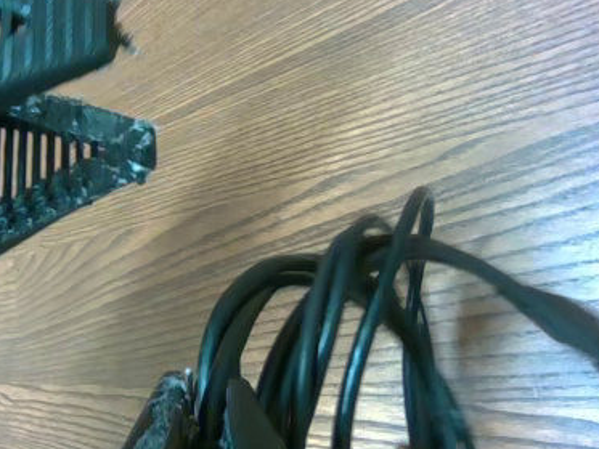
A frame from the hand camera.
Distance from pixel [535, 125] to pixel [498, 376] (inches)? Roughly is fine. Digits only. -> 4
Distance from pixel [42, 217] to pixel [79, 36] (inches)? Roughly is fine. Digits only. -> 3
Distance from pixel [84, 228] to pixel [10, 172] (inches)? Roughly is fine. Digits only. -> 12
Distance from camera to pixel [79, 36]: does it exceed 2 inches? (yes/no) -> Yes
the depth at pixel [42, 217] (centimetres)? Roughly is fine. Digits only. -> 14
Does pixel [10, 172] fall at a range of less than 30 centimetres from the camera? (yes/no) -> Yes
